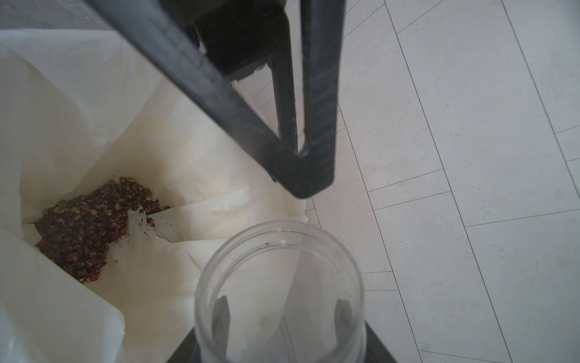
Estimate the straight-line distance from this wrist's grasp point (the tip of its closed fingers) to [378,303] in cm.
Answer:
44.7

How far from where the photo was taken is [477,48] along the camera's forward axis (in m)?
0.300

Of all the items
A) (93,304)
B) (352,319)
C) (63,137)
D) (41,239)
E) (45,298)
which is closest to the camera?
(352,319)

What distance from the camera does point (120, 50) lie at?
0.152 m

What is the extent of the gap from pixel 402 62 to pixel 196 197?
1.357 feet

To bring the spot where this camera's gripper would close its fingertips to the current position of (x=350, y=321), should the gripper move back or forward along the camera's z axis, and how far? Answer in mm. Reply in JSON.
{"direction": "back", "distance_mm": 24}

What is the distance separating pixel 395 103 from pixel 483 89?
0.115 m

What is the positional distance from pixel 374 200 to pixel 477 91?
0.217 m

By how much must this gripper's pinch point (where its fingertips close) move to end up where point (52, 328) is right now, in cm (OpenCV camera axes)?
(-11.4, 1.2, 0.5)

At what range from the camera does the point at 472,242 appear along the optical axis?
13.11 inches

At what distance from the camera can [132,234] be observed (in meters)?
0.351

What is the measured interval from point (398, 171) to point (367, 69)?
19.1cm

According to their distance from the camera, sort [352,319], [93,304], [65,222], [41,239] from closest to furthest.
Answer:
[352,319]
[93,304]
[41,239]
[65,222]

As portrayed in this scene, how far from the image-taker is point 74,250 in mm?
291

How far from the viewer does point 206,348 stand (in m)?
0.063

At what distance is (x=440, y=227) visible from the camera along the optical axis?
1.167 ft

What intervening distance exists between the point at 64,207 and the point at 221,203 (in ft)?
0.760

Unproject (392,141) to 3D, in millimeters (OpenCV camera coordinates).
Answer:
(210, -89, 380)

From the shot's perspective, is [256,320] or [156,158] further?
[156,158]

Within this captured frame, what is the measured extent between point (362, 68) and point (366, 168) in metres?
0.181

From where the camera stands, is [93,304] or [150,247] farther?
[150,247]

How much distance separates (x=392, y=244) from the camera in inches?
15.99

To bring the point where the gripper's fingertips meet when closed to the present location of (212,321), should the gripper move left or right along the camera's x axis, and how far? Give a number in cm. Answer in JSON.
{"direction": "left", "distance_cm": 2.3}

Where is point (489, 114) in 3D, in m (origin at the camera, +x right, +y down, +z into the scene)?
(0.310, -0.109, 0.301)

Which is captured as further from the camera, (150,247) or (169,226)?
(169,226)

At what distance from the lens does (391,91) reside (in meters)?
0.372

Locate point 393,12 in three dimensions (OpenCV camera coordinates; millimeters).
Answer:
(197, -293, 354)
